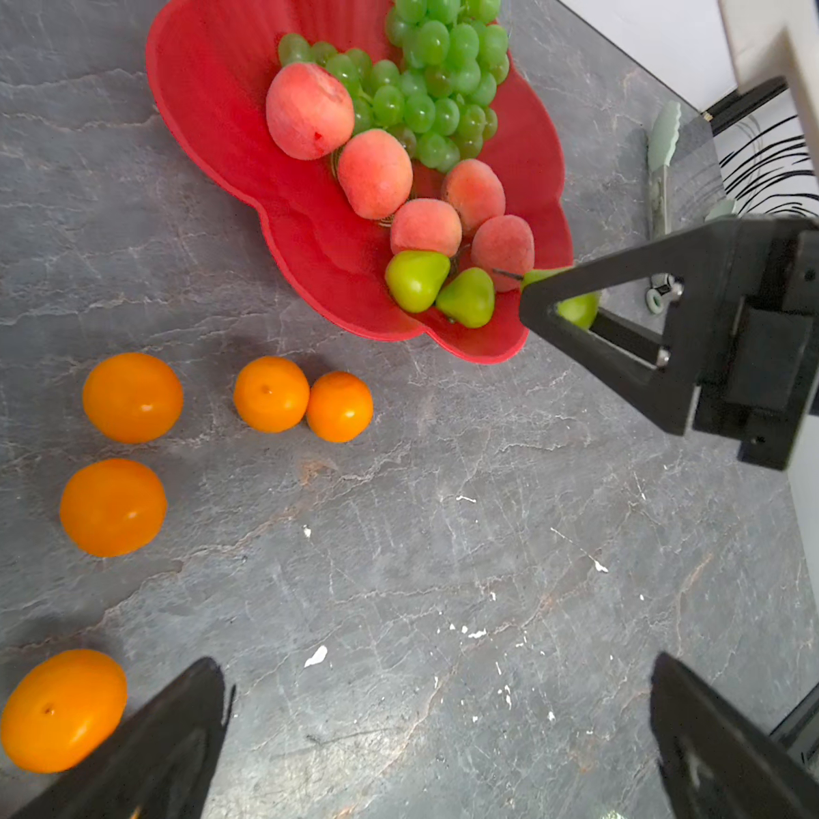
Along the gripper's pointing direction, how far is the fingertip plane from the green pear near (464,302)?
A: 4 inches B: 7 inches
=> B: 7 inches
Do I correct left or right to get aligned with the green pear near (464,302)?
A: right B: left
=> A: right
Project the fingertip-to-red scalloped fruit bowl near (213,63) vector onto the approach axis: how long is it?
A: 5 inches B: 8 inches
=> B: 8 inches
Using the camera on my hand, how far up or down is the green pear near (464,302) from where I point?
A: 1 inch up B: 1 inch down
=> A: 1 inch up
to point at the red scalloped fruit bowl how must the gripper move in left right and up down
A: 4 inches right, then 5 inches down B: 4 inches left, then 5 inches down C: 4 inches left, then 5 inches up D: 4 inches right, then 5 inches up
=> C: 4 inches left, then 5 inches up
